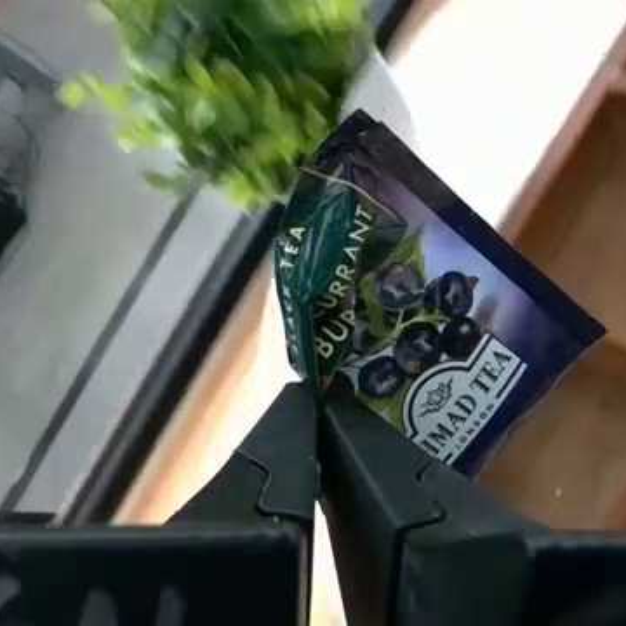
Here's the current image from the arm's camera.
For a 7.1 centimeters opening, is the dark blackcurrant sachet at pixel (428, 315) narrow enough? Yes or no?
yes
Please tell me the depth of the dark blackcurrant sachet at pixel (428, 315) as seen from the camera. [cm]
10.7 centimeters
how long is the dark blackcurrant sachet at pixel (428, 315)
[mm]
61 millimeters
